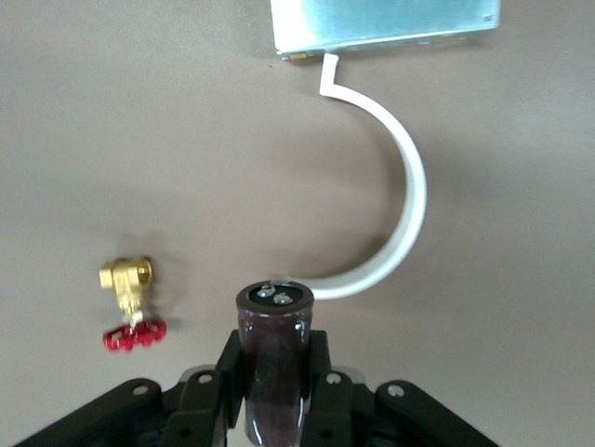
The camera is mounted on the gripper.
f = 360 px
**Can you tell how far the dark capacitor @ [272, 359] is from the camera, in centimeters?**
about 13.5 centimeters

**Can you tell how far pixel [106, 115] is from the camera, in centimeters?**
about 27.4 centimeters

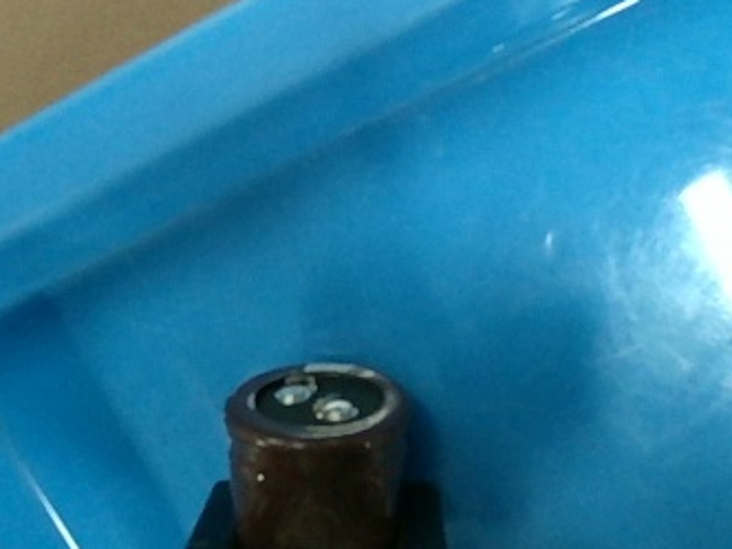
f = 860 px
**Can you tell how far pixel [358, 146] is from the camera, in centimeters?**
about 14.2 centimeters

**Can you tell how far pixel [503, 439] is from the camera, in centimeters?**
about 15.5 centimeters

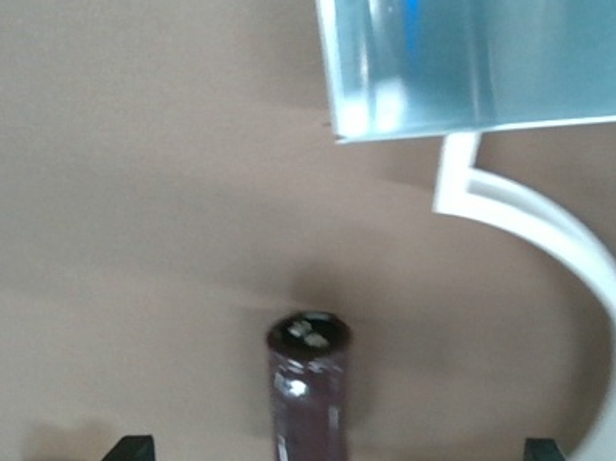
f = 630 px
**Can you tell how far pixel [308, 309] is from the camera, in centimeters?**
about 23.1 centimeters

**Can you tell how far the dark maroon capacitor @ [309, 397] is from the camera, in centimeters?**
about 21.6 centimeters

